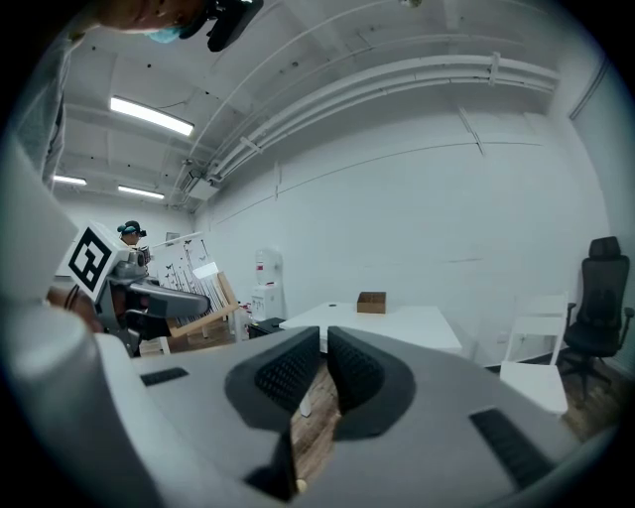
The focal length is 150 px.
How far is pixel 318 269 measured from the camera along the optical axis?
1.662 metres

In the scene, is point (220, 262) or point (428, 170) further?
point (220, 262)

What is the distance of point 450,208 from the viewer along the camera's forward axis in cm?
103.6

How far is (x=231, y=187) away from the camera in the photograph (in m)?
2.953

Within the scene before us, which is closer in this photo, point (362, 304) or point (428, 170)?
point (362, 304)

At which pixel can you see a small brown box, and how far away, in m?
[371, 302], 1.009 m

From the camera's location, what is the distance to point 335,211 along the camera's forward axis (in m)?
1.603

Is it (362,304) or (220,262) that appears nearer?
(362,304)

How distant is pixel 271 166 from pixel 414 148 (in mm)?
2111

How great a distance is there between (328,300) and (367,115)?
2306mm

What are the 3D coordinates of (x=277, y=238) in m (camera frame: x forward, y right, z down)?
(2.033, -0.605, -0.193)

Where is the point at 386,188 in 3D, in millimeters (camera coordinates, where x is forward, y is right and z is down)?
(1339, 642, -633)

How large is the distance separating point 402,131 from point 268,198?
79.28 inches

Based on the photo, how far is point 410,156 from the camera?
1218mm

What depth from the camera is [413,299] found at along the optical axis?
1.162 metres

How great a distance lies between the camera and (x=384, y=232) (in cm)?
133.3

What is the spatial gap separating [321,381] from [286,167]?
275.2 centimetres

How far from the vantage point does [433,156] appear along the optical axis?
110.3 cm
